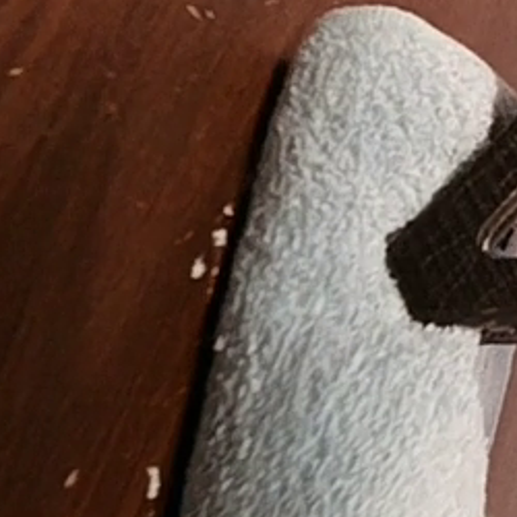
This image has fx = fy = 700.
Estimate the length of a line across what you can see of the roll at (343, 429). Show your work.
Physical span ≈ 5.0 cm
Opposite edges: (202, 418), (486, 441)
Span in the image = √((486 - 202)² + (441 - 418)²) = 285 px
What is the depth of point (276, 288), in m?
0.12
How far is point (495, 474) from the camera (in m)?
0.27
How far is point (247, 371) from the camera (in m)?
0.12
